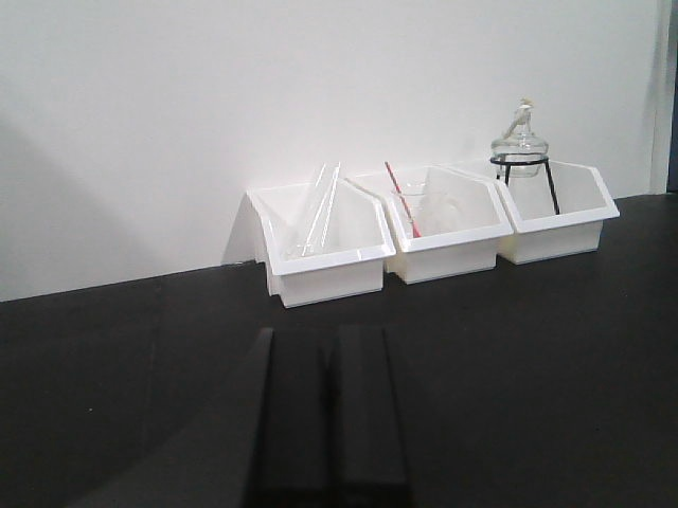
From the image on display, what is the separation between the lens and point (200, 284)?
29.11 inches

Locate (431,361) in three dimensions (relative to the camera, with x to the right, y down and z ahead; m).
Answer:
(0.098, 0.123, 0.491)

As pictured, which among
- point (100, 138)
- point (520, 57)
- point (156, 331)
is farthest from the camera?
point (520, 57)

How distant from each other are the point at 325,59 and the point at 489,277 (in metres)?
0.39

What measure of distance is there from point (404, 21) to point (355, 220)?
323mm

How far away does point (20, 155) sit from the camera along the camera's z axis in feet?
2.32

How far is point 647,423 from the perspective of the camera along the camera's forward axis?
1.254 feet

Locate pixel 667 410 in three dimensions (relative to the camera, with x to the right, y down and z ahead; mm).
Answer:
(256, 135, 395)

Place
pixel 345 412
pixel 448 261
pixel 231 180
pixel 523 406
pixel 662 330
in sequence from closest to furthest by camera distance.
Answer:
1. pixel 345 412
2. pixel 523 406
3. pixel 662 330
4. pixel 448 261
5. pixel 231 180

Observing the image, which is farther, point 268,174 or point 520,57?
point 520,57

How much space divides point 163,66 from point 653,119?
2.781 ft

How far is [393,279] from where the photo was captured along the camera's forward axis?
2.259 feet

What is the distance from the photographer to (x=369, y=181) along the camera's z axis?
832 mm

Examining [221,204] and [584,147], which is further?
[584,147]

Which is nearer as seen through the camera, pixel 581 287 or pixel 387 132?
pixel 581 287

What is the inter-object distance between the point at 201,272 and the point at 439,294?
356 mm

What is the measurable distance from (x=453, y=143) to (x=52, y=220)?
0.62m

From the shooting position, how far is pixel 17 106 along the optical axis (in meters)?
0.69

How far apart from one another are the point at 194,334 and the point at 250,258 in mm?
248

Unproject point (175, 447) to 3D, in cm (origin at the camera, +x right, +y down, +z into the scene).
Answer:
(-2.1, 3.1, 7.5)

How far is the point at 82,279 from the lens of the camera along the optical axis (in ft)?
2.51

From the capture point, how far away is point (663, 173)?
977 millimetres

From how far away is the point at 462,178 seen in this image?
75.2 cm
